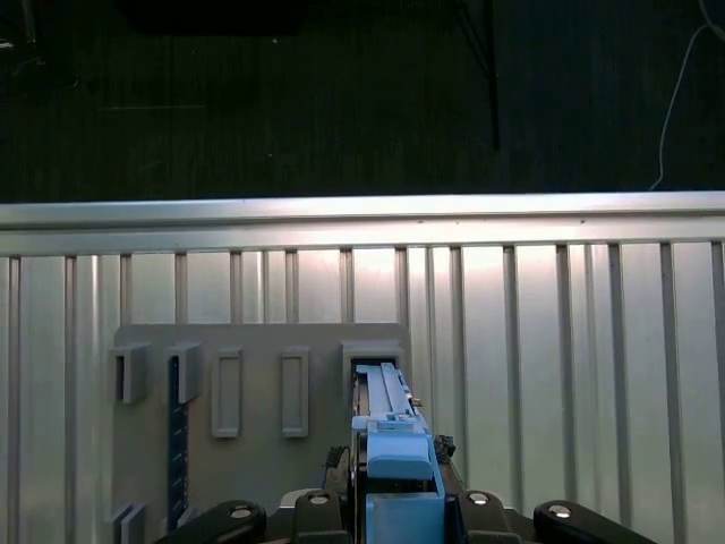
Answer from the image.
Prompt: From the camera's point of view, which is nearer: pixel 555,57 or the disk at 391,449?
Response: disk at 391,449

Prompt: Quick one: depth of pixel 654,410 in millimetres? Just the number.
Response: 327

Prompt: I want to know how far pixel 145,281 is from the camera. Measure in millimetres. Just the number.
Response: 319

